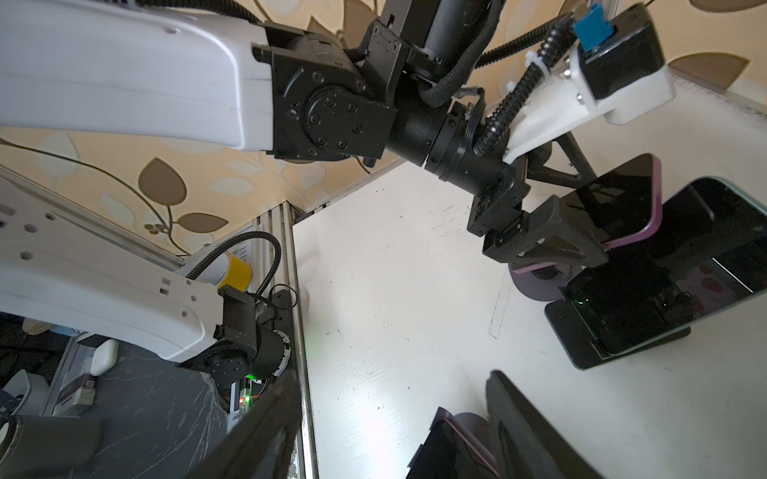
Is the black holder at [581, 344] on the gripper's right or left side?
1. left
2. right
2
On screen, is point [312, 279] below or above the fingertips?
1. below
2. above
2
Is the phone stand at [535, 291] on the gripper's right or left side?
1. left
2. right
2
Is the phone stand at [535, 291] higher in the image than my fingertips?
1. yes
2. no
1
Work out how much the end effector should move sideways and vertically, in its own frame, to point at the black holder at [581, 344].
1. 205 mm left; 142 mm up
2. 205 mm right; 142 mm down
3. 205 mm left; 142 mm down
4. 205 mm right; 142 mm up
2
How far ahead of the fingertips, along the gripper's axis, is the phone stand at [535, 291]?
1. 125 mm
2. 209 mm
2
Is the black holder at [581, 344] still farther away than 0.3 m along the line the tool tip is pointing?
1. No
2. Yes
1
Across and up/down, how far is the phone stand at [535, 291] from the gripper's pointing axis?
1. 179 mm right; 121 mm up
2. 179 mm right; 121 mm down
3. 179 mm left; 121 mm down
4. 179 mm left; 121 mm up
2
